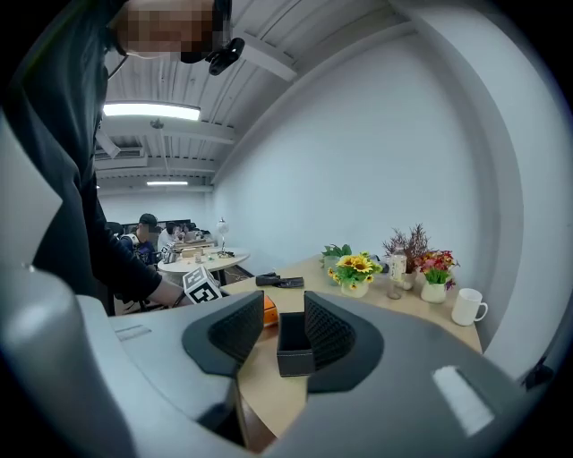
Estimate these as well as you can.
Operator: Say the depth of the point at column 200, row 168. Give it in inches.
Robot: Around 121.4 inches.
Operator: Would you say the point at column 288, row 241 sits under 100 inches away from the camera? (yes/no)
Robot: Yes.
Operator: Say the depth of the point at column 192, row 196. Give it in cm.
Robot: Around 385.6 centimetres.
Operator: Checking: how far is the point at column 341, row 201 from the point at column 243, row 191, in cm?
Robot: Around 178.1 centimetres.
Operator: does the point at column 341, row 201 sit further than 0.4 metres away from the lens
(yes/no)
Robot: Yes.
